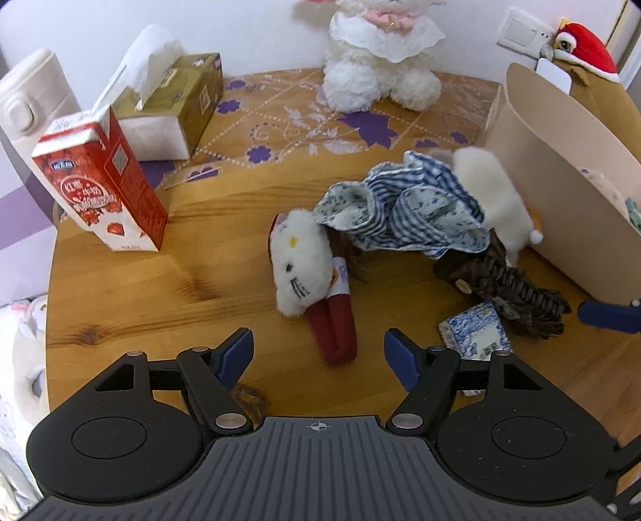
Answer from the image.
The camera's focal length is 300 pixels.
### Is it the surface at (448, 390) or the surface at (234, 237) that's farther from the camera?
The surface at (234, 237) is further away.

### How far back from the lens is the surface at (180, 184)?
I'd say 266 millimetres.

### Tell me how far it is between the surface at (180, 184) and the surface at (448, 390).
Just about 283 millimetres.

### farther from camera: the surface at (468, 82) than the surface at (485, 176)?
yes

